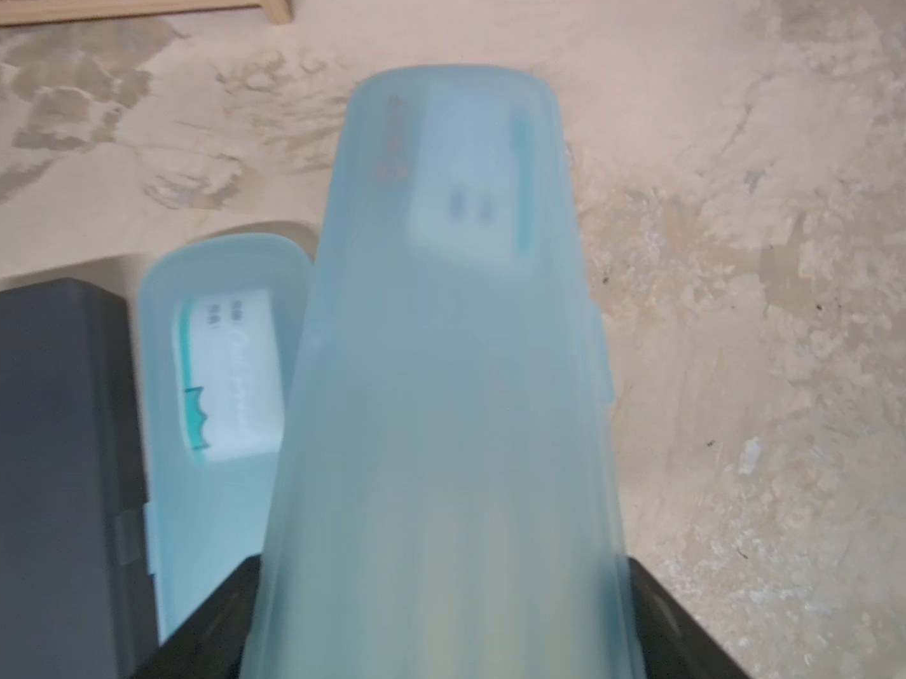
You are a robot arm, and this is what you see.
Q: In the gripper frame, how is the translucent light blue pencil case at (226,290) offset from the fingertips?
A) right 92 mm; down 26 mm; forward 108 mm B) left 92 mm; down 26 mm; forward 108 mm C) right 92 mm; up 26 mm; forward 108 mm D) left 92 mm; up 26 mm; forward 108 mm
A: D
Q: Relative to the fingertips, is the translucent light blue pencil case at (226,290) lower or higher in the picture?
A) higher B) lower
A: A
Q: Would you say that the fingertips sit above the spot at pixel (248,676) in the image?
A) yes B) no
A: A
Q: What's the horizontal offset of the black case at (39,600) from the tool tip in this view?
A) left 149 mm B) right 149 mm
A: A
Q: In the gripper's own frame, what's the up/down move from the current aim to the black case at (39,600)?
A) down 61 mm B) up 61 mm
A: A
